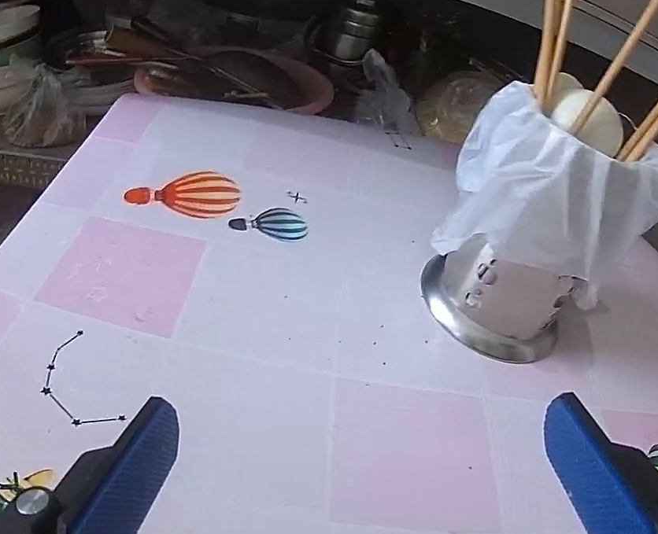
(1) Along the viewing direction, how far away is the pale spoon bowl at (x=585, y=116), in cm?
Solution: 25.5 cm
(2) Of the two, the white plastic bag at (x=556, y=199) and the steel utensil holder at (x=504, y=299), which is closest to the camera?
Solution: the white plastic bag
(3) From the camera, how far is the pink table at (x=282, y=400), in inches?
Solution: 10.4 in
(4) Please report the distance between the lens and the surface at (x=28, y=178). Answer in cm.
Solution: 59.0 cm
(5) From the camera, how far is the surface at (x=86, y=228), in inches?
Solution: 13.0 in
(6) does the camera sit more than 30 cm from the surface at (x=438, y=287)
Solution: yes
